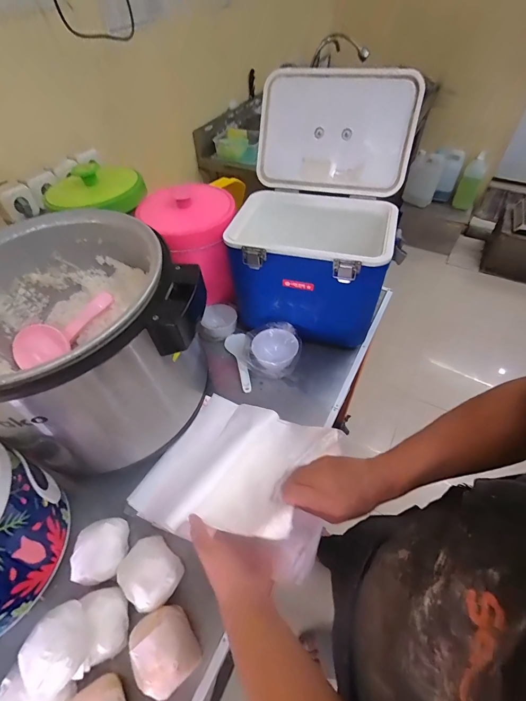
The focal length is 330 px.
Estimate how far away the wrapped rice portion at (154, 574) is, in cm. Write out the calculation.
Endpoints: (126, 598), (177, 556)
Physical size ≈ 9.7 cm
Apparent size = sqrt((177 - 126)^2 + (598 - 556)^2) = 66 px
Distance from the camera = focal length * physical size / apparent size = 330 * 9.7 / 66 = 48.5 cm
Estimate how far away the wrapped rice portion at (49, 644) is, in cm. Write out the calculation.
Endpoints: (83, 609), (26, 692)
Physical size ≈ 12.2 cm
Apparent size = sqrt((83 - 26)^2 + (692 - 609)^2) = 101 px
Distance from the camera = focal length * physical size / apparent size = 330 * 12.2 / 101 = 39.9 cm
